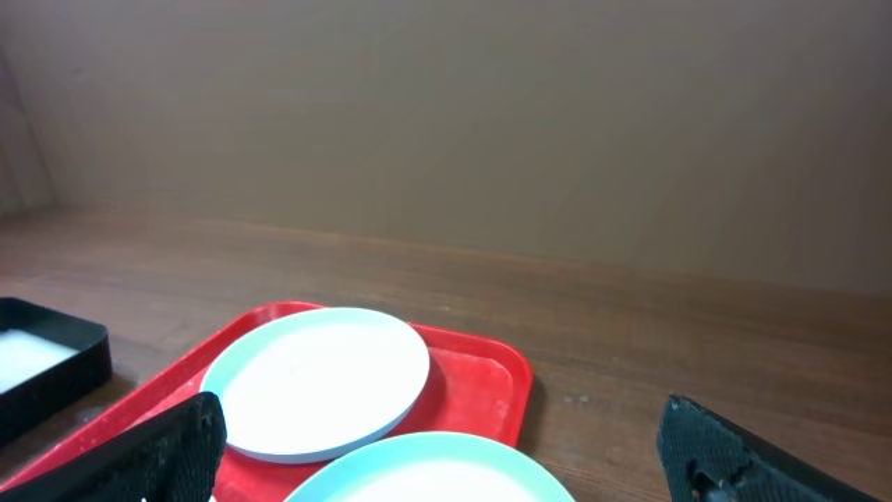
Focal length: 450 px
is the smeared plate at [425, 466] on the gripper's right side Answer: no
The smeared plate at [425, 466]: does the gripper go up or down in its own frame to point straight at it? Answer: down
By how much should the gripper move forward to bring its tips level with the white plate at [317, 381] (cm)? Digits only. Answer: 23.5
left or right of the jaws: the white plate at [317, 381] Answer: left
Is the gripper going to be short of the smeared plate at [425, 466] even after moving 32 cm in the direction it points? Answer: no
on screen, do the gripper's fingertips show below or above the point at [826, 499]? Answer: above
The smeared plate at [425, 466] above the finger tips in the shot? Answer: no
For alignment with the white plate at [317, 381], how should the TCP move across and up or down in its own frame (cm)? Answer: 10.9 to the left, then 19.4 down
